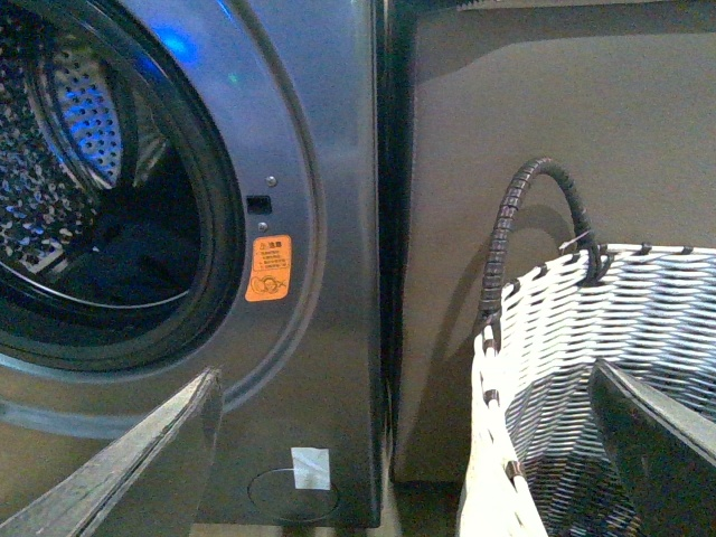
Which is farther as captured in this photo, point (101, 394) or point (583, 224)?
point (101, 394)

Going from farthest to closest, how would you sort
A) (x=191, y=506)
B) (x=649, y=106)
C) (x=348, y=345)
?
(x=348, y=345)
(x=649, y=106)
(x=191, y=506)

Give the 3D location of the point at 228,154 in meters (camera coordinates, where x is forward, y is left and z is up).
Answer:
(0.313, 0.091, 0.084)

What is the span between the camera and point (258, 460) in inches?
18.70

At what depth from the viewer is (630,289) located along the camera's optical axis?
34.9 centimetres

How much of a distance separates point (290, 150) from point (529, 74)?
16.7 centimetres

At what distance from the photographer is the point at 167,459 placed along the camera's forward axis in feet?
0.25

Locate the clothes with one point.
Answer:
(135,252)

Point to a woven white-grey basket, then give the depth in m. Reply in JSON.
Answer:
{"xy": [559, 324], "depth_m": 0.350}

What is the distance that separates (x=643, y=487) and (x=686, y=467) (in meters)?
0.01

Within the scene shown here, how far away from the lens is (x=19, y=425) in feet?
1.57

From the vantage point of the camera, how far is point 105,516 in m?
0.06

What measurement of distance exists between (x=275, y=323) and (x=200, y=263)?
0.263 ft

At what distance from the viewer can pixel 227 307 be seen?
1.264 feet

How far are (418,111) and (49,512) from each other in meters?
0.30

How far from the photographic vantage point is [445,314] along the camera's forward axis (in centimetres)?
39.7

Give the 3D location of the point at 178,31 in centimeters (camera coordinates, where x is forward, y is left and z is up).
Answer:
(27.3, 11.1, 15.0)

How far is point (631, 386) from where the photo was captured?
0.09m

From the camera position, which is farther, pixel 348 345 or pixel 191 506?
pixel 348 345
